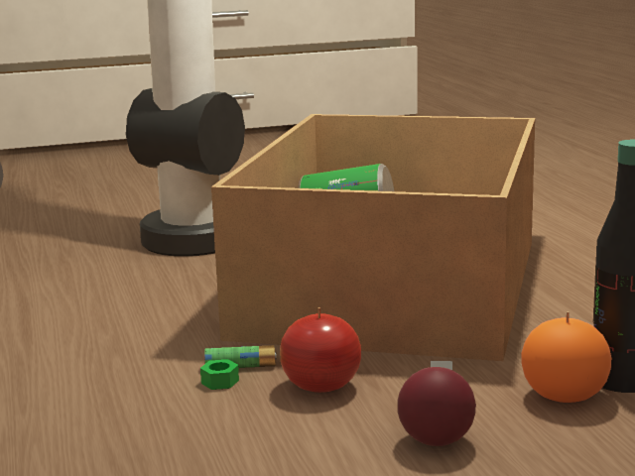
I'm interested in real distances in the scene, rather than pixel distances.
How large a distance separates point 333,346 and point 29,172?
1.111m

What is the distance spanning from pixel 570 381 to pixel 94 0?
1.392m

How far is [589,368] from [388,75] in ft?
4.469

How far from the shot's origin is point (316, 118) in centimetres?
148.8

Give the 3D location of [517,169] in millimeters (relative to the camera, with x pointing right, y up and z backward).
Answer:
(212, 73, -1165)

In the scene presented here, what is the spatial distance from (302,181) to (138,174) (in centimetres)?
61.8

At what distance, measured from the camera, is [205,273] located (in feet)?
4.569

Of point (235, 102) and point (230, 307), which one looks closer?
point (230, 307)

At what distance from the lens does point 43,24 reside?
2.050 meters

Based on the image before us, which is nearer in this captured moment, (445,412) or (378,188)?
(445,412)

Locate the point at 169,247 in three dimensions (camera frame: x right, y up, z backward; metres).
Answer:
(-0.197, -0.013, -1.458)

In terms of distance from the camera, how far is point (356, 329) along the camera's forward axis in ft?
3.712

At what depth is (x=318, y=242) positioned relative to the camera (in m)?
1.114

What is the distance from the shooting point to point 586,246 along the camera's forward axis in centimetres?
145.1

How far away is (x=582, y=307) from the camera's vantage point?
1236 mm

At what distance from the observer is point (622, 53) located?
3178 millimetres

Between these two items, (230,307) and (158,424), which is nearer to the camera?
(158,424)
